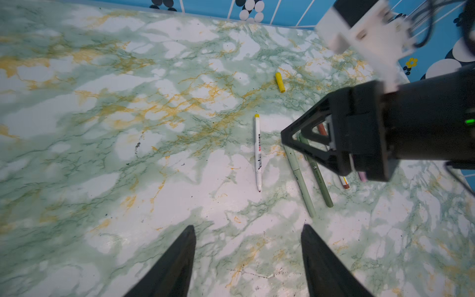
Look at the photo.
If the right side of the image is trimmed away right up to the gripper, is the darker green pen at pixel column 322, row 184 removed?
=> yes
From the camera's view, to sweep the darker green pen at pixel column 322, row 184 away from the gripper, do you sweep to the left?
=> no
